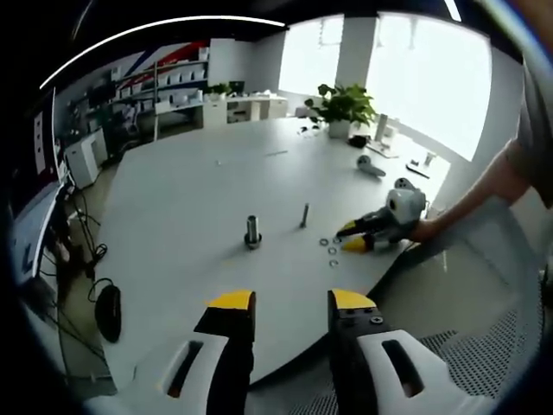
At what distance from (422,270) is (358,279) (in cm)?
132.0

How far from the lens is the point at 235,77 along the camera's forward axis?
4.062 m

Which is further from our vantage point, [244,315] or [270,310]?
[270,310]

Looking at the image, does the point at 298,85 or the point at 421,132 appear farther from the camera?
the point at 298,85

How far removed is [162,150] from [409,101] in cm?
276.6

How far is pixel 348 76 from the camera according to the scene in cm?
209.4

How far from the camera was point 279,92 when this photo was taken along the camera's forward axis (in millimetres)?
3737

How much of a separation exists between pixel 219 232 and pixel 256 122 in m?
1.001

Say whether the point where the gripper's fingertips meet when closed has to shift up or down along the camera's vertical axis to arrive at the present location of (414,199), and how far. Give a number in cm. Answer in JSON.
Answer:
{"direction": "up", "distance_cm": 7.3}

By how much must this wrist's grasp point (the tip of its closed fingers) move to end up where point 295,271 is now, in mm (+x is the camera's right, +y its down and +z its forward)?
(13, 53, 182)

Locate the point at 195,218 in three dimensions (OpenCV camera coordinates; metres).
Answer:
(-0.214, 0.016, 0.377)

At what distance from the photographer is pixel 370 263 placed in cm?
33.1

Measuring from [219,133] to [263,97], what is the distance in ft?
8.936

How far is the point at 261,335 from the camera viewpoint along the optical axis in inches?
8.41

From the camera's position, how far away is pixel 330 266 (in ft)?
1.049

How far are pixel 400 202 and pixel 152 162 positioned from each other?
852 millimetres

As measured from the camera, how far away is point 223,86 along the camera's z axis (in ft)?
8.332

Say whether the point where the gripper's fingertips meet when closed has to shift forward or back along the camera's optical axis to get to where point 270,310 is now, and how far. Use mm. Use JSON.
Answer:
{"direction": "forward", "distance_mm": 121}

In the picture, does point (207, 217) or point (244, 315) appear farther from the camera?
point (207, 217)

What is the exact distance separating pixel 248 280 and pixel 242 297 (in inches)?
8.03

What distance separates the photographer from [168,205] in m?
0.397

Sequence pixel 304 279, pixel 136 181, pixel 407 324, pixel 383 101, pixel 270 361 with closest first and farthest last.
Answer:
pixel 270 361
pixel 304 279
pixel 136 181
pixel 407 324
pixel 383 101

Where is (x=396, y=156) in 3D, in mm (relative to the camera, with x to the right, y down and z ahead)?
(625, -320, 918)

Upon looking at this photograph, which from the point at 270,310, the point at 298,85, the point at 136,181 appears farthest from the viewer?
the point at 298,85

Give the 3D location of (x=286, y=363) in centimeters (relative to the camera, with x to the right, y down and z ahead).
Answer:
(-0.5, 20.5, 18.4)

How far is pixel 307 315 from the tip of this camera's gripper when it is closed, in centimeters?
16.3

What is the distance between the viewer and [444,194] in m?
1.690
